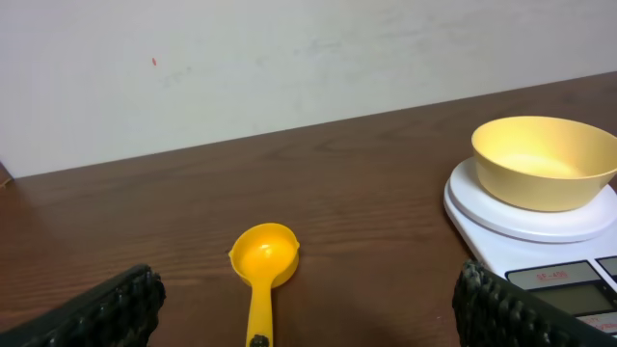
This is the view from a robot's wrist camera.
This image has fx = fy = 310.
Question: To come at the scoop at pixel [264, 251] from its side facing away from the gripper, should you approach it from its right or left, in the camera's view?
Answer: Left.

Question: In a per-half count of items, which half's total, right or left, does the scale at pixel [549, 250] not add to?
Answer: Left.

Question: If a right-to-left scan line sweeps across the photo, does it pass the gripper before or after the scoop at pixel [264, 251]?
Answer: Before.

